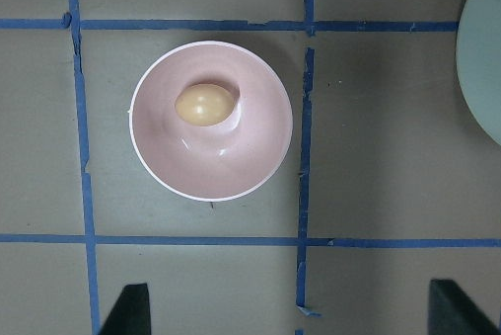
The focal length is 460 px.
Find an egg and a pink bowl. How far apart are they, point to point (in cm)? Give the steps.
Egg: pixel (204, 104), depth ≈ 44.6 cm
Pink bowl: pixel (220, 162), depth ≈ 47.6 cm
Offset across the image ≈ 6.0 cm
Depth offset = 47.6 - 44.6 = 3.0 cm
Distance = sqrt(offset across the image^2 + depth offset^2) = sqrt(6.0^2 + 3.0^2) = 6.7 cm
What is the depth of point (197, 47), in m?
0.409
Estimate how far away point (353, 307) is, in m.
0.535
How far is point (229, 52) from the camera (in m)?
0.423
